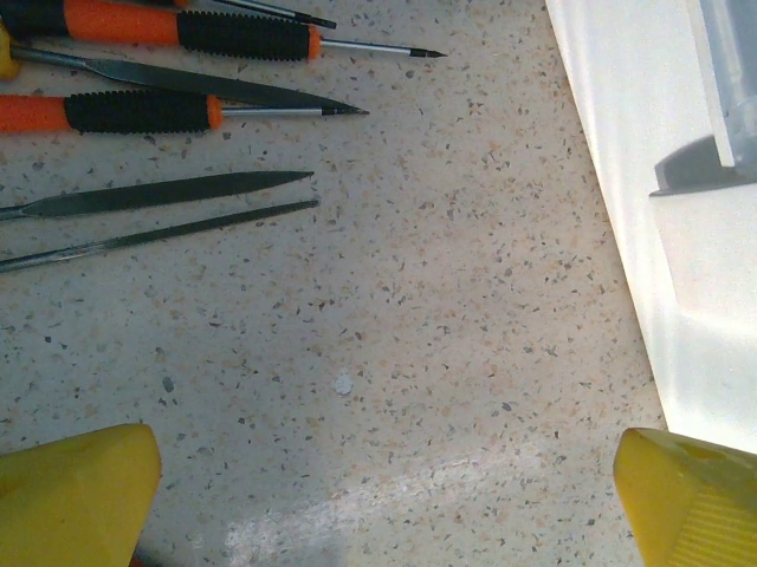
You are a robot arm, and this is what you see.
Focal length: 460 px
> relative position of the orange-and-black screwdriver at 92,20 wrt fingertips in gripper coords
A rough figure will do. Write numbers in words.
left nine centimetres, up eight centimetres and forward nine centimetres
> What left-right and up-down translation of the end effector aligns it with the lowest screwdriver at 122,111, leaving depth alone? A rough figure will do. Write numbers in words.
left nine centimetres and up six centimetres
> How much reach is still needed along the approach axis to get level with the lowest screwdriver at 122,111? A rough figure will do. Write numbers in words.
nine centimetres
